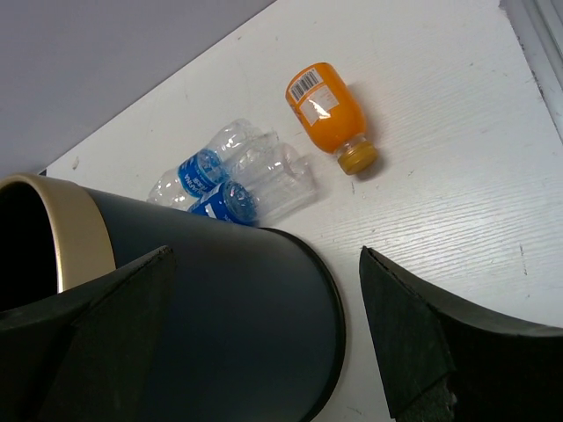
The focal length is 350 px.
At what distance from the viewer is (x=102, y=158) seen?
0.729m

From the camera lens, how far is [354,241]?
14.80 inches

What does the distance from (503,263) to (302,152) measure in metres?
0.251

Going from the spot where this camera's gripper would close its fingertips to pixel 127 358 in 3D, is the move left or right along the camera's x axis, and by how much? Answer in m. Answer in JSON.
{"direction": "left", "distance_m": 0.038}

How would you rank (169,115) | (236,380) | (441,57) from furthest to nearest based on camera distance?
(169,115) → (441,57) → (236,380)

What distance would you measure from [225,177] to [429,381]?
406 millimetres

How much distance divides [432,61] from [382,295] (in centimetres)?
33.6

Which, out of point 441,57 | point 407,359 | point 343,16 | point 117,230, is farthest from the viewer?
point 343,16

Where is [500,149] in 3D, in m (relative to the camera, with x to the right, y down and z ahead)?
(0.200, -0.061, 0.313)

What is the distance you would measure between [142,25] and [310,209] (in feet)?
1.316

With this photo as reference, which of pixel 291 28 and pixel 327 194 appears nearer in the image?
pixel 327 194

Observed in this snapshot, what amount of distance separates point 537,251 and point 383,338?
241 mm

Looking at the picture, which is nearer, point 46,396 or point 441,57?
point 46,396

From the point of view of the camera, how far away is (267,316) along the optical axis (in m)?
0.263

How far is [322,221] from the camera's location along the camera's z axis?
0.404 metres

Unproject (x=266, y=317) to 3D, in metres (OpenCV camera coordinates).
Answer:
(-0.012, 0.077, 0.260)

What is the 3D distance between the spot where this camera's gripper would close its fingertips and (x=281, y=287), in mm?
149

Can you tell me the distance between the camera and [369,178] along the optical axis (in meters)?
0.381

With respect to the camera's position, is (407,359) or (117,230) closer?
(407,359)

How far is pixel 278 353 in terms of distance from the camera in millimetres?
264

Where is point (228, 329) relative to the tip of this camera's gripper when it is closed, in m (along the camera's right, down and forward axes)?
(-0.029, 0.058, 0.076)

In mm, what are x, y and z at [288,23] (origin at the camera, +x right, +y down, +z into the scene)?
(10, -279, 494)

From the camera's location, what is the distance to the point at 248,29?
540mm

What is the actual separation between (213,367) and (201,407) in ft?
0.075

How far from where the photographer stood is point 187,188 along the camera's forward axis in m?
0.472

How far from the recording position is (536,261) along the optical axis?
0.282 m

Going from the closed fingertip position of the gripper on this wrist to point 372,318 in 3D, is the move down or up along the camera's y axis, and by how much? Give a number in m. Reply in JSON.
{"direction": "down", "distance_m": 0.023}
